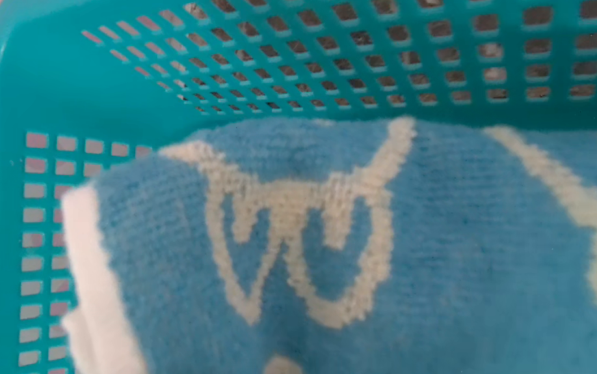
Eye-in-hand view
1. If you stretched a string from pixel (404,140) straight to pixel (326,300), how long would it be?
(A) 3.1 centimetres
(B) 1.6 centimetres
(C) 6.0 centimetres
(A)
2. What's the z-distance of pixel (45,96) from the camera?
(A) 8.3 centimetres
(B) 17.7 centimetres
(B)
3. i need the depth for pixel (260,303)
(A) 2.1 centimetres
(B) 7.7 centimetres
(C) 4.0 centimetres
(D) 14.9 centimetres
(B)
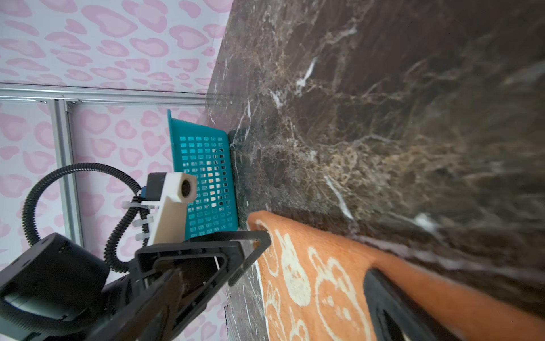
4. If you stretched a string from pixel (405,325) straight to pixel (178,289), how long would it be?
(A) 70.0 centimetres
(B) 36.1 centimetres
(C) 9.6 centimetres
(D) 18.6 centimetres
(C)
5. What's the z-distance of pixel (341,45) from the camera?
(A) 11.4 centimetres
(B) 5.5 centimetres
(A)
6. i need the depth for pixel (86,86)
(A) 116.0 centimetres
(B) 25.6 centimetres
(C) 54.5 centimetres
(C)
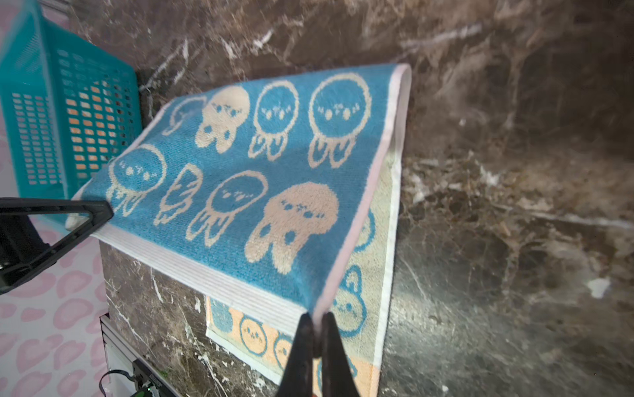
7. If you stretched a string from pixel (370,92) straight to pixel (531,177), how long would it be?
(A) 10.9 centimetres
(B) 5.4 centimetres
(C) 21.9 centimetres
(A)
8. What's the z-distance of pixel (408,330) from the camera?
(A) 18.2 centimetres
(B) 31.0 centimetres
(A)
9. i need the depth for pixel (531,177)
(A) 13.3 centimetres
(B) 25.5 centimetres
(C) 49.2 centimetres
(A)
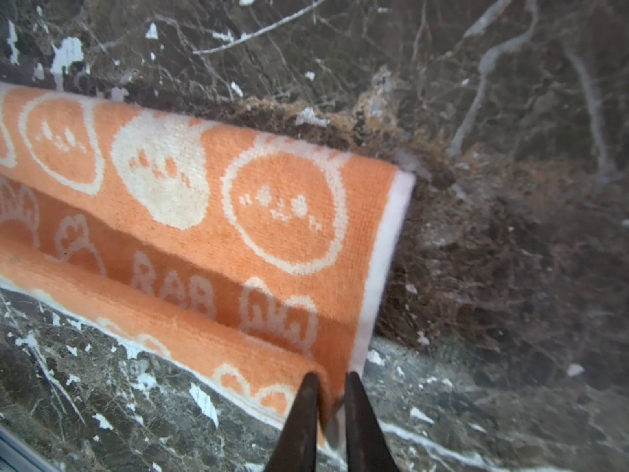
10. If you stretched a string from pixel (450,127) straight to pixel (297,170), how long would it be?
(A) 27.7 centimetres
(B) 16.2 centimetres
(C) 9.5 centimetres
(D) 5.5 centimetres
(D)
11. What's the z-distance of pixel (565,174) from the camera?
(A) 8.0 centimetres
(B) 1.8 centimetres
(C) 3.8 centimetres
(A)
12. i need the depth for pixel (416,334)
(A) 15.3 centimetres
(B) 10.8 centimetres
(B)
